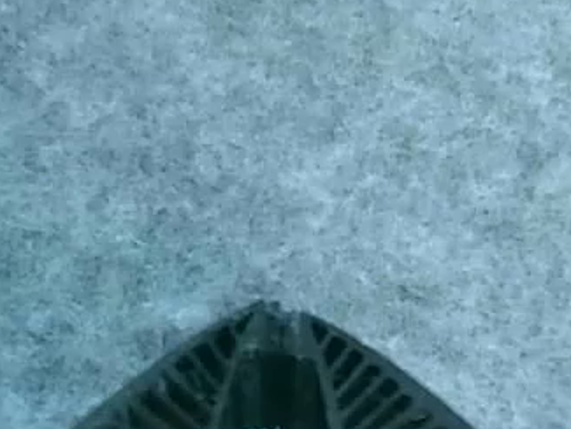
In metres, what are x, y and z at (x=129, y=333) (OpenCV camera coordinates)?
(-0.028, 0.021, 0.146)

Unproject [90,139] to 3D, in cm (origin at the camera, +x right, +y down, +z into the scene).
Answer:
(-3.7, -1.4, 15.1)

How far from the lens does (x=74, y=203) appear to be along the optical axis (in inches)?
5.90

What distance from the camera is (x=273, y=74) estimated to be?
15.0 centimetres

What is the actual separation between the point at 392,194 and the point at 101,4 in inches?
2.64

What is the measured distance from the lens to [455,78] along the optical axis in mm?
148

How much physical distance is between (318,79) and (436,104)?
0.90 inches

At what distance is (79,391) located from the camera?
0.478 feet

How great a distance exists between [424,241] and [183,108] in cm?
5.2

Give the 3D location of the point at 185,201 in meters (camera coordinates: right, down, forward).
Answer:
(-0.019, -0.002, 0.148)

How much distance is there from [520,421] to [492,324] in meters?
0.017

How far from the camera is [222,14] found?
0.501 ft

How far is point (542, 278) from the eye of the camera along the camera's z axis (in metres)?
0.141

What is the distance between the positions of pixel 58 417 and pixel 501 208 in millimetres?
88

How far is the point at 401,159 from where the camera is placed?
0.146 metres

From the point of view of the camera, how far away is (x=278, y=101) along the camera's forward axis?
0.149 meters

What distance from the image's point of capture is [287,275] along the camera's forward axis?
0.475ft

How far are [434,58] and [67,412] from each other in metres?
0.093
